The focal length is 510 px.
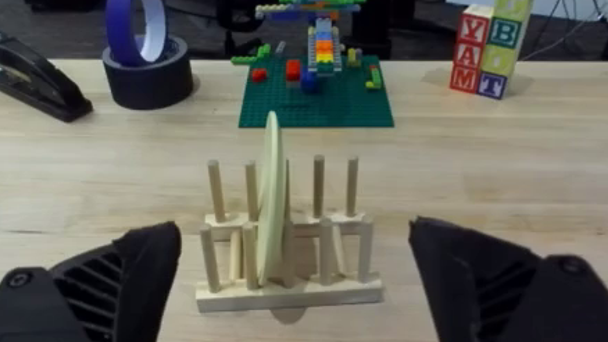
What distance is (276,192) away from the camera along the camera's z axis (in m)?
0.285

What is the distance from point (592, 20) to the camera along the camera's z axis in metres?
2.724

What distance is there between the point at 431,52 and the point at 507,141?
6.873ft

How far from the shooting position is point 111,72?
539 mm

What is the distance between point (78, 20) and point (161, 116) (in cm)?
293.8

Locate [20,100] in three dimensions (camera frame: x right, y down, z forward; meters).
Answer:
(-0.323, -0.080, 0.573)

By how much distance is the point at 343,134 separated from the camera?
51.5 cm

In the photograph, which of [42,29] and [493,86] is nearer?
[493,86]

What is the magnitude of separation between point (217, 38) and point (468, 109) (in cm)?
218.3

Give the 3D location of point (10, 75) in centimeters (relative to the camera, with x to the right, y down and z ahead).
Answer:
(-34.7, -11.2, 59.6)

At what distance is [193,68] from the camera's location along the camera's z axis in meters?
0.632

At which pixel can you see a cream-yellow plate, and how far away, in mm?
[274,199], 282 mm

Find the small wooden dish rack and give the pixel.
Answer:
(286, 262)

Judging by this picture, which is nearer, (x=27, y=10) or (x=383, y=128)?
(x=383, y=128)

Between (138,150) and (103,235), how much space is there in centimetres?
11.8

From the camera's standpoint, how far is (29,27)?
9.879 ft

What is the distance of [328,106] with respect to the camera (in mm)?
556

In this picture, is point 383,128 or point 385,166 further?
point 383,128

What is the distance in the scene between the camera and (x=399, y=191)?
1.460 feet
